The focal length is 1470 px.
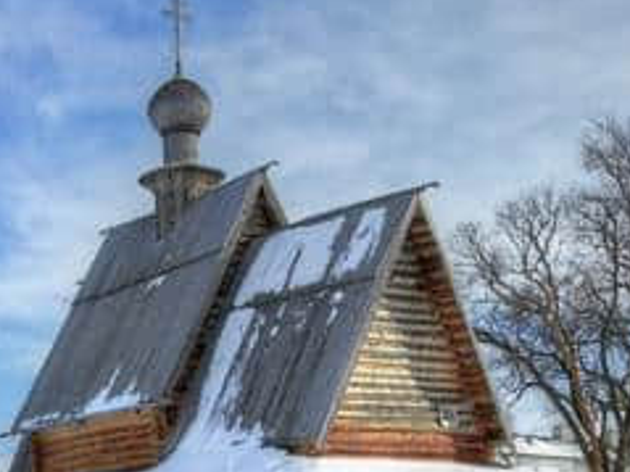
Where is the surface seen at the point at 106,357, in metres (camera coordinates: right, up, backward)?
(-3.73, -2.18, -26.09)

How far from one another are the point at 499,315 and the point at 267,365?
38.9 feet

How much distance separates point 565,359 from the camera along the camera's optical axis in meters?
32.8

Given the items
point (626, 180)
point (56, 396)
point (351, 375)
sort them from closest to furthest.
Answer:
point (351, 375), point (56, 396), point (626, 180)

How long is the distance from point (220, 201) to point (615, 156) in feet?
33.0

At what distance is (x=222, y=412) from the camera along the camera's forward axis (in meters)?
22.9

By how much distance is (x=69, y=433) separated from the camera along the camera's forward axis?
86.9 ft

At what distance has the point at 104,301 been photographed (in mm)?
28120

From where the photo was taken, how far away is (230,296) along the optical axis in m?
25.2

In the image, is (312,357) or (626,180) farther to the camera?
(626,180)

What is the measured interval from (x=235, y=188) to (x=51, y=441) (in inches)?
234

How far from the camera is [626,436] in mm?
32732

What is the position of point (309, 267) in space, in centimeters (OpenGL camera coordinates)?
(-9, -51, -2369)

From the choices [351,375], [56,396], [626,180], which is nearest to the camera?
[351,375]

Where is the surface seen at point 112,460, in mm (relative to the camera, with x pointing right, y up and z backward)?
(-3512, -3892, -25175)

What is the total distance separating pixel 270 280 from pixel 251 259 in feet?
3.97

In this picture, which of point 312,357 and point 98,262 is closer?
point 312,357

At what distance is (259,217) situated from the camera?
26.5m

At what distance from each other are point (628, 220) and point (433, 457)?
11633 millimetres

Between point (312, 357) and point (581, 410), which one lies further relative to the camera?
point (581, 410)

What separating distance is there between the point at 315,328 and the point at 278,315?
50.7 inches

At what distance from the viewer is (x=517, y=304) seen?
109 feet

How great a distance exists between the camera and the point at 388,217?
22875 millimetres
